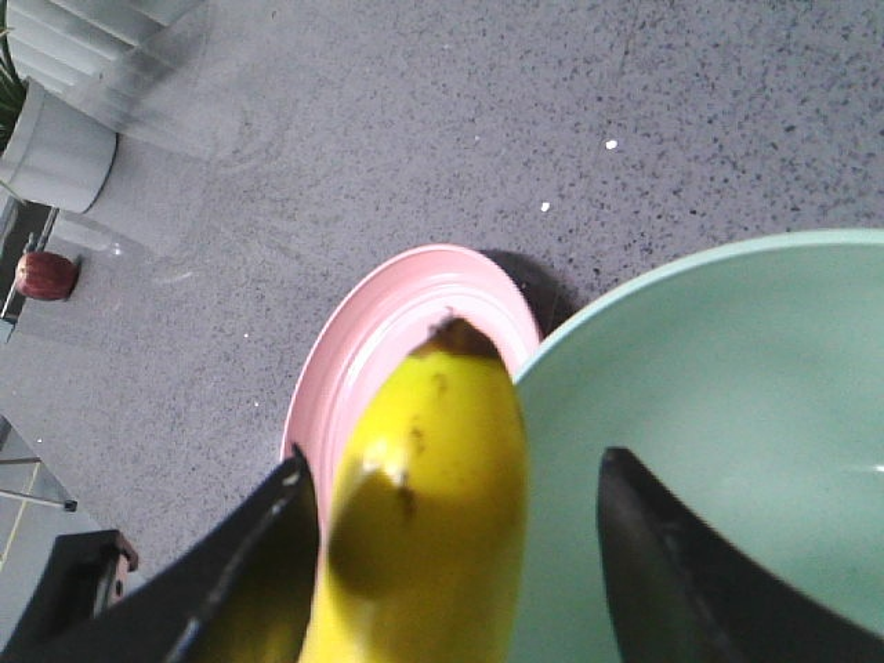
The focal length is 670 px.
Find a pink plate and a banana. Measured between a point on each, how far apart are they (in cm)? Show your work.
Pink plate: pixel (431, 282), depth: about 37.3 cm
Banana: pixel (421, 565), depth: about 10.4 cm
Gap across the image: about 5.8 cm
Depth gap = 37.3 - 10.4 = 26.9 cm
Straight-line distance = sqrt(gap across the image^2 + depth gap^2) = sqrt(5.8^2 + 26.9^2) = 27.5 cm
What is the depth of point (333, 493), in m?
0.121
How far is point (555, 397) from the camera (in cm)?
21.2
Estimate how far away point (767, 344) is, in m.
0.186
